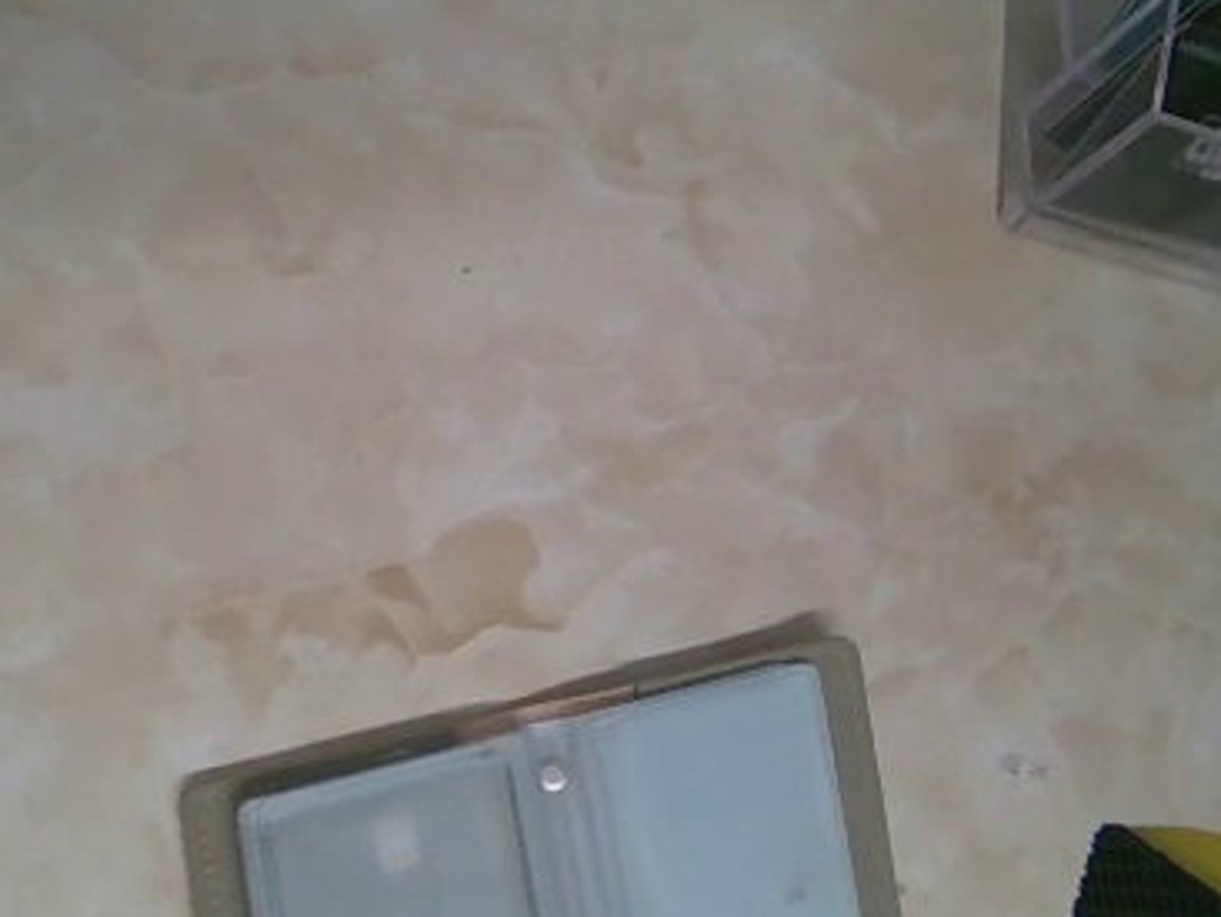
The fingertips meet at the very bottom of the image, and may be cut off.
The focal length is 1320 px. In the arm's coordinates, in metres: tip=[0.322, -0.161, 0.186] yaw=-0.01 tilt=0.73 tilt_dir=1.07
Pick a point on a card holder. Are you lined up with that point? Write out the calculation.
Card holder: pixel (698, 695)
Where the gripper would land if lowered vertically: (78, 723)
Error right in the picture ≈ 0.133 m
Error up in the picture ≈ 0.004 m
Picture right, in the arm's axes = (cos(yaw), sin(yaw)) = (cos(-0.01), sin(-0.01)) = (1.000, -0.010)
Picture up, in the arm's axes = (-sin(yaw), cos(yaw)) = (0.010, 1.000)
Move = error right · picture right + error up · picture up = 0.133 · (1.000, -0.010) + 0.004 · (0.010, 1.000) = (0.133, 0.003) m
Goal = tip + move = (0.322, -0.161) + (0.133, 0.003) = (0.455, -0.158) m
Distance to move = √(0.133² + 0.003²) = 0.133 m
Lined up (within 0.02 m)? 0.133 ≥ 0.02, so no
